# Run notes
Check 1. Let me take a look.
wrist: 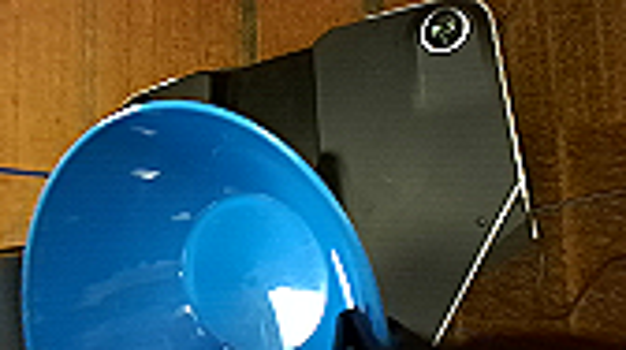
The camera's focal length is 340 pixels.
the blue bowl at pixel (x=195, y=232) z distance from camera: 18.6cm
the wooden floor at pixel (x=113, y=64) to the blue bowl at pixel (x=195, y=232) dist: 113.6cm
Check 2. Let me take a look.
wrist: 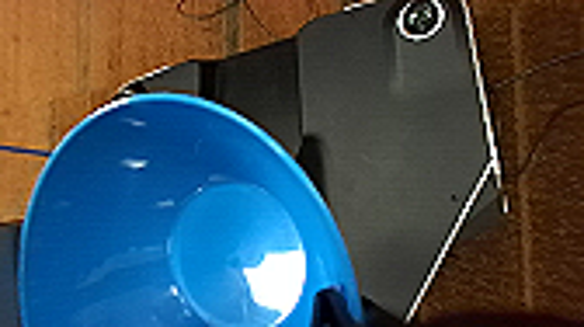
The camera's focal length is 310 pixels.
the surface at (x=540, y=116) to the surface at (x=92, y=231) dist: 74.4cm
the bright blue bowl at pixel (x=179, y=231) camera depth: 18.6cm
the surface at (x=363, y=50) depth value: 43.4cm
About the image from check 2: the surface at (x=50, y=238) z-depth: 15.1cm
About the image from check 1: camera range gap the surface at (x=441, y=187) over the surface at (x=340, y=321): 28.1cm
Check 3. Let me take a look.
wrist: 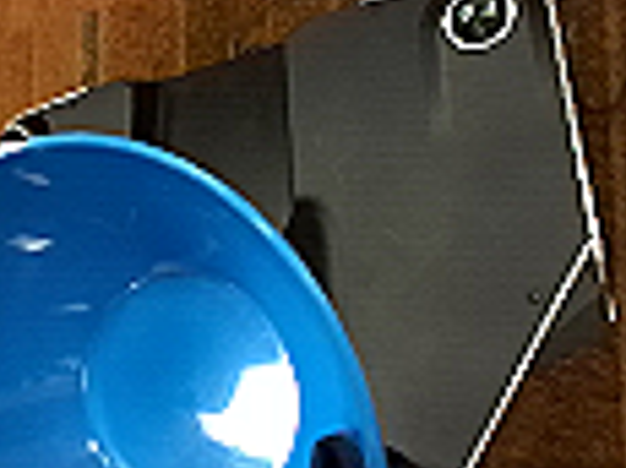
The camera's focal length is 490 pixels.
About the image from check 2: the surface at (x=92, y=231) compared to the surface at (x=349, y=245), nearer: The surface at (x=92, y=231)
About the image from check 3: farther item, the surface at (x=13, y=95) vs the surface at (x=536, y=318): The surface at (x=13, y=95)
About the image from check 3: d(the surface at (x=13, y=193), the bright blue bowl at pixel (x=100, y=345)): 6.9cm
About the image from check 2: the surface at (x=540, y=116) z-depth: 60.5cm
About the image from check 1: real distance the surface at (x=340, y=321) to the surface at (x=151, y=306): 11.9cm
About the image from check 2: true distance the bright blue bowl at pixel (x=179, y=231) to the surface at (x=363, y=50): 35.7cm
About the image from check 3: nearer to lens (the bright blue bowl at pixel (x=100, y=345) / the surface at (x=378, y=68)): The bright blue bowl at pixel (x=100, y=345)
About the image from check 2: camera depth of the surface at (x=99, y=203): 16.0cm
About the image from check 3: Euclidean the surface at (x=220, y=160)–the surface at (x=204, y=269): 39.1cm
